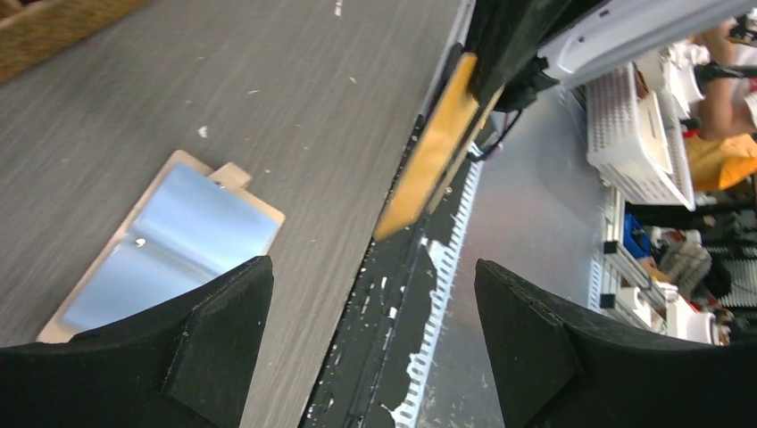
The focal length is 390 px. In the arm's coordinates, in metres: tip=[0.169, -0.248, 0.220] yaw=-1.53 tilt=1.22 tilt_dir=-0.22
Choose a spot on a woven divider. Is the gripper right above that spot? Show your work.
Woven divider: pixel (43, 27)
Where the gripper would land: (222, 292)
Offset right in the image ≈ -0.135 m
Offset up in the image ≈ 0.152 m
Image right, in the arm's axes = (cos(yaw), sin(yaw)) = (cos(-1.53), sin(-1.53)) = (0.041, -0.999)
Image up, in the arm's axes = (-sin(yaw), cos(yaw)) = (0.999, 0.041)
Move = offset right × image right + offset up × image up = -0.135 × (0.041, -0.999) + 0.152 × (0.999, 0.041) = (0.146, 0.141) m
Target = tip + move = (0.169, -0.248) + (0.146, 0.141) = (0.315, -0.107) m
Length of the move = √(0.146² + 0.141²) = 0.203 m
Lined up (within 0.02 m)? 0.203 ≥ 0.02, so no
